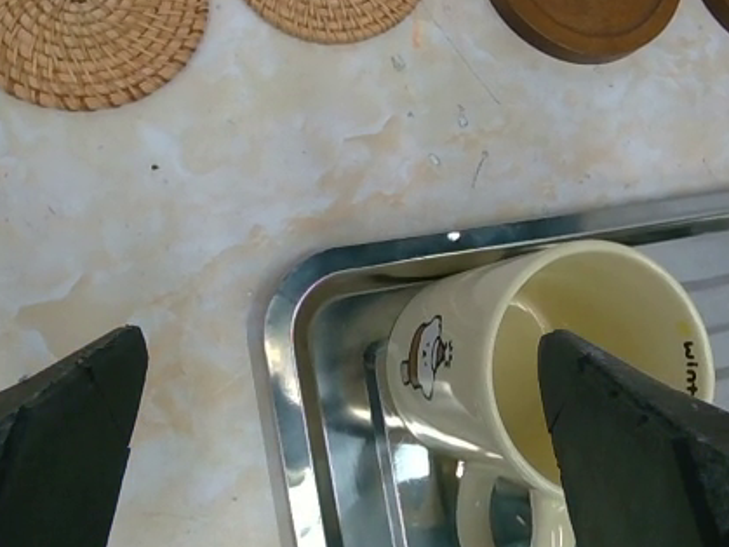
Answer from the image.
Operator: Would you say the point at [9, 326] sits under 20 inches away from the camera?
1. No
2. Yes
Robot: 2
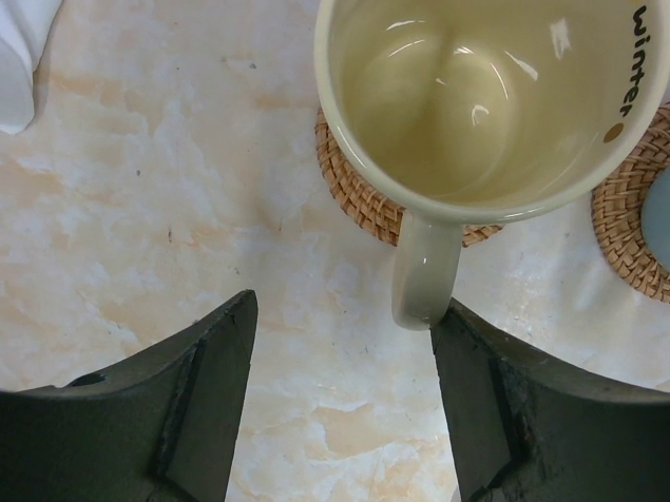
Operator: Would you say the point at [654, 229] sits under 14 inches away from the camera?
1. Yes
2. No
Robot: 1
